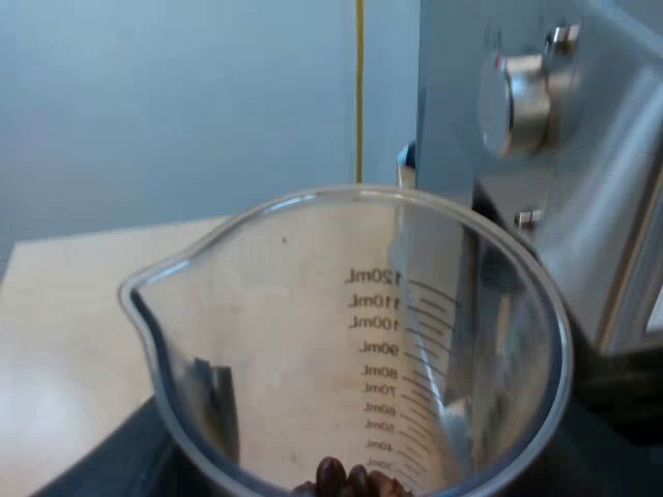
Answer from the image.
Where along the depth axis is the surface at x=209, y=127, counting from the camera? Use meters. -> 1.031 meters
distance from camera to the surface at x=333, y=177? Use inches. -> 44.5 inches
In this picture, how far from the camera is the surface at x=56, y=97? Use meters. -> 0.970 meters
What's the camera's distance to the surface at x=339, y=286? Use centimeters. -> 11.3 centimeters
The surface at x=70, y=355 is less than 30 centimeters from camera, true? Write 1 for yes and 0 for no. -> 0
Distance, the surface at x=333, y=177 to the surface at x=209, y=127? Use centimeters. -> 23.4 centimeters
